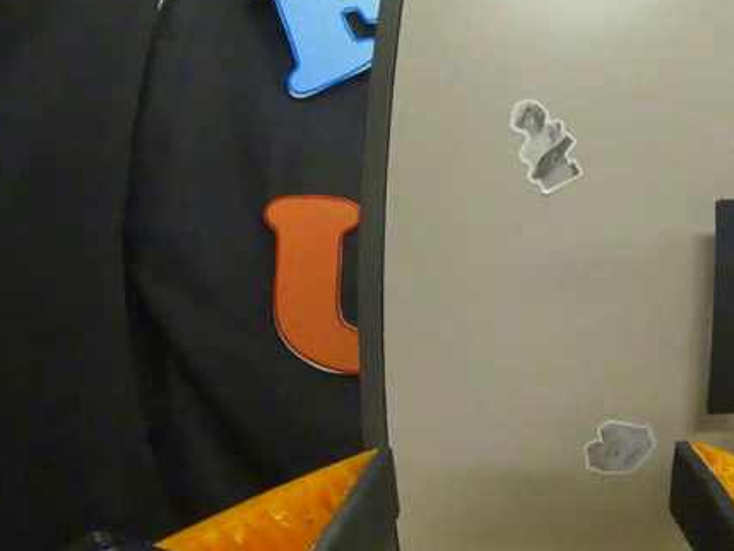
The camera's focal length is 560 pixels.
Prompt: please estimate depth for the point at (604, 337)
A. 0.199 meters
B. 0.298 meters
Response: B

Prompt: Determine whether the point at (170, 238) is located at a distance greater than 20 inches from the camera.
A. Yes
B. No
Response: A

